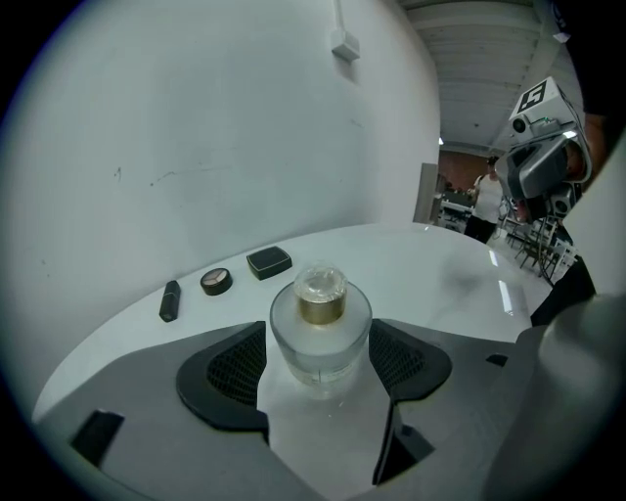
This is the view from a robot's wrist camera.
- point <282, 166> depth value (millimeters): 298
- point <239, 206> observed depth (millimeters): 270
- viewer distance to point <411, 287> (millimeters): 206
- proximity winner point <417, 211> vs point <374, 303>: point <374, 303>
